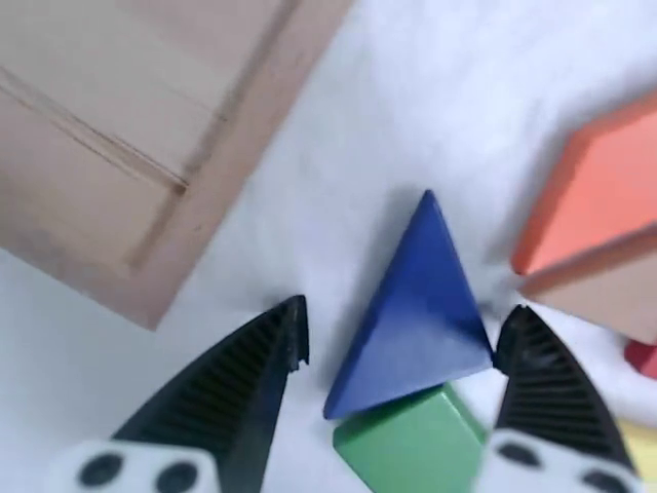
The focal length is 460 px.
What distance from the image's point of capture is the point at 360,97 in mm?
103

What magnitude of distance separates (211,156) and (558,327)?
0.309ft

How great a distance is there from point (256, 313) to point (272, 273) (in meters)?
0.012

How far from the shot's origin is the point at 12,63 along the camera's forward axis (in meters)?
0.103

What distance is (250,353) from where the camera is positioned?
101 mm

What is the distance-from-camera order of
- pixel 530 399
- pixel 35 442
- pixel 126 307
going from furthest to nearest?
pixel 35 442 → pixel 126 307 → pixel 530 399

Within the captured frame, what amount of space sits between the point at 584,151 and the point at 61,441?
158 millimetres

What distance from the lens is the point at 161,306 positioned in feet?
0.371

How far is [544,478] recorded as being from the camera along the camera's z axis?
0.069 metres

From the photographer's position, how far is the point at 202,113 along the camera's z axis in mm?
104

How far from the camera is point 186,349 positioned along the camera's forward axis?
0.124 metres

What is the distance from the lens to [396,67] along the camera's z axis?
10.0cm

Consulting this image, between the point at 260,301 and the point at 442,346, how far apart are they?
0.047 meters

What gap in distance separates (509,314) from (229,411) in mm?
67

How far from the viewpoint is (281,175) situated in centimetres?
10.8

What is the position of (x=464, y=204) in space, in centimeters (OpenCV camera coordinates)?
(2.9, -1.0, 10.9)

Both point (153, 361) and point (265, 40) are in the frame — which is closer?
point (265, 40)

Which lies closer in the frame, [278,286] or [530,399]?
[530,399]

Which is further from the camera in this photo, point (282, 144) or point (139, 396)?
point (139, 396)

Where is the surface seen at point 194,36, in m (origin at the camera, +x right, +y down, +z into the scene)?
(-0.031, -0.045, 0.100)

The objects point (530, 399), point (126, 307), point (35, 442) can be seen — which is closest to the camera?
point (530, 399)

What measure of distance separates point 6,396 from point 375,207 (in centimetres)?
11.8

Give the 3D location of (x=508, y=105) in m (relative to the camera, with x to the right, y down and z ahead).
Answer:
(0.037, -0.031, 0.102)
